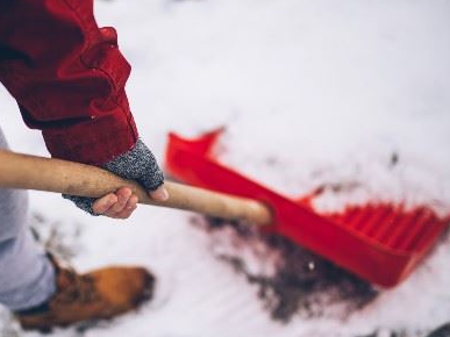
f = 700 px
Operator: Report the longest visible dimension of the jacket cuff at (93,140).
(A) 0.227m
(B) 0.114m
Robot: B
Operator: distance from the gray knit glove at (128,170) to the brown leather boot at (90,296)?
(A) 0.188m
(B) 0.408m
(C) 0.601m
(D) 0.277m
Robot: B
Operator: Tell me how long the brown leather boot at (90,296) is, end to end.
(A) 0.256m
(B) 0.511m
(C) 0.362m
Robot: A
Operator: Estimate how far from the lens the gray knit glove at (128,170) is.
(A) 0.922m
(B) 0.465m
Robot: A
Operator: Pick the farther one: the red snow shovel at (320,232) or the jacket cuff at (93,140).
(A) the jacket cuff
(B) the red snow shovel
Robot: B
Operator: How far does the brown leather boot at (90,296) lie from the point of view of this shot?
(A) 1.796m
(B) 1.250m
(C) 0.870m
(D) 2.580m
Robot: B
